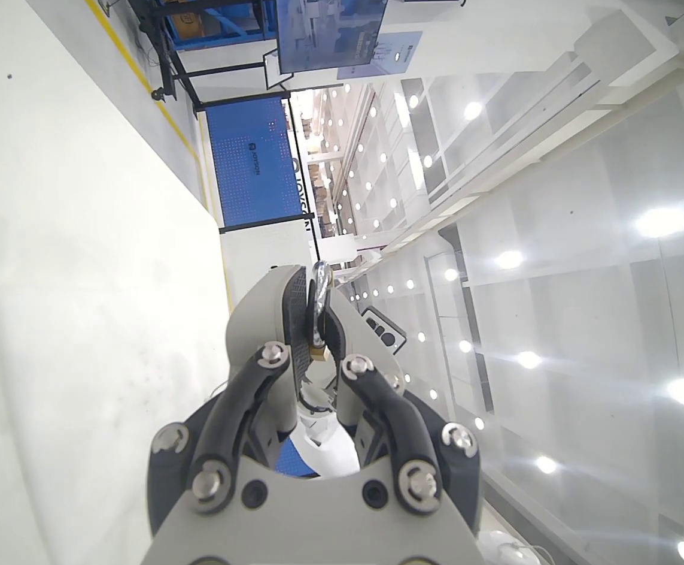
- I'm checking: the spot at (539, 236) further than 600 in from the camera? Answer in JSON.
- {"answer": false}
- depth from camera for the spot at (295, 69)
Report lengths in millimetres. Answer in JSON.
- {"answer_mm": 2434}
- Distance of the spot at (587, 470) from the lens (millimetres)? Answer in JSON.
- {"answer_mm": 5687}
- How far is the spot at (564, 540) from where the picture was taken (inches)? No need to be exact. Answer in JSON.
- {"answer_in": 224}
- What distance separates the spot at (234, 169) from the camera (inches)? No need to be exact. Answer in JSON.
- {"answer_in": 128}
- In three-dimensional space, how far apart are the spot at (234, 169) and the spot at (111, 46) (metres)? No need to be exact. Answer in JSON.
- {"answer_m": 1.72}
